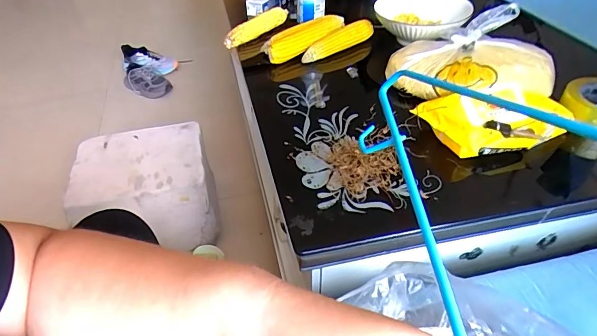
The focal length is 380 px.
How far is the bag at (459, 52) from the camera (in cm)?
66.1
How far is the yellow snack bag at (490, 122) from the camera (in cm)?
57.3
